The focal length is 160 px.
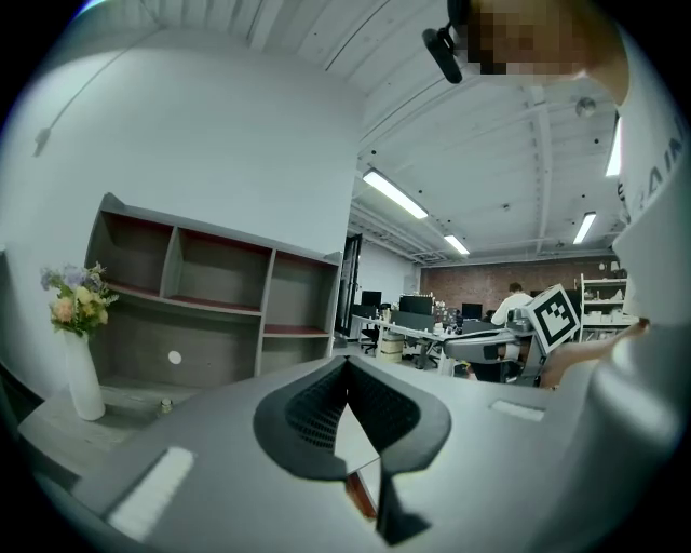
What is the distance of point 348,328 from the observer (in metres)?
3.227

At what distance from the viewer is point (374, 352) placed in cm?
320.9

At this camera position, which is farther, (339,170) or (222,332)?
(339,170)

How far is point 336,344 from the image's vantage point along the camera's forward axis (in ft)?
11.046

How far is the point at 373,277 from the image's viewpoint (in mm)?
4135

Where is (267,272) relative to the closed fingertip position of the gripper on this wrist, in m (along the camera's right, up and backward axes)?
(-0.251, 0.062, -0.378)

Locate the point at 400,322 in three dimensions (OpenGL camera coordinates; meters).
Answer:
(0.923, -0.774, -2.549)

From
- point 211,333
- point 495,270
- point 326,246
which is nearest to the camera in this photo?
point 211,333

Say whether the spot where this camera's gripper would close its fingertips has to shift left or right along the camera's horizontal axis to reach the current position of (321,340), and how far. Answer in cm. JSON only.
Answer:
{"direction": "left", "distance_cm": 10.0}

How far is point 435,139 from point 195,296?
7.414ft

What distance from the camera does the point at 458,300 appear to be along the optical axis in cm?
409.9

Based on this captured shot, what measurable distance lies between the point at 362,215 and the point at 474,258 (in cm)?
355.1

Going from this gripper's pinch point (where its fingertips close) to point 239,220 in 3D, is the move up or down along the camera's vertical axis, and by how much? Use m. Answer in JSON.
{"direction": "up", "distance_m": 0.256}

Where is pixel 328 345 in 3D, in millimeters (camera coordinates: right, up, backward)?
(-58, -263, -586)

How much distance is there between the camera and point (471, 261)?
3.906m

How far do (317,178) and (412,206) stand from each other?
65.87 inches

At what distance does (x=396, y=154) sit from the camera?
162.3 centimetres

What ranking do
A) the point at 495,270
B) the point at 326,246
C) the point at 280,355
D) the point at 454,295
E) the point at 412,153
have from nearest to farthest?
1. the point at 280,355
2. the point at 326,246
3. the point at 412,153
4. the point at 495,270
5. the point at 454,295

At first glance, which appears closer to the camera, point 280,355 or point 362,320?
point 280,355

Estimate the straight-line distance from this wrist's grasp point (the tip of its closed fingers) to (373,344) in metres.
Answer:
3.717

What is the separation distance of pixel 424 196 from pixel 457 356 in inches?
107.39

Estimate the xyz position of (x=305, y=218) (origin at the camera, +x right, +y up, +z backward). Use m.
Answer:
(-0.170, 0.249, -0.679)

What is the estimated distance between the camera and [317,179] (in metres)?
0.718

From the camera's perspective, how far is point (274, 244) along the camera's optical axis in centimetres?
58.6

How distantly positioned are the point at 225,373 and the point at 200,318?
22.3 centimetres

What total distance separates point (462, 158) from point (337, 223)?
1.891 metres

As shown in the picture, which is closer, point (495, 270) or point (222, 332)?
point (222, 332)
